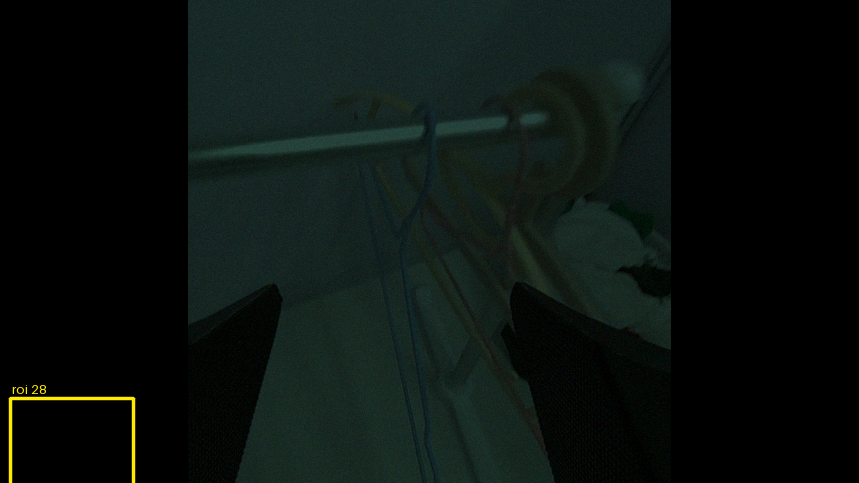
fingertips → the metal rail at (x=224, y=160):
9.1 cm
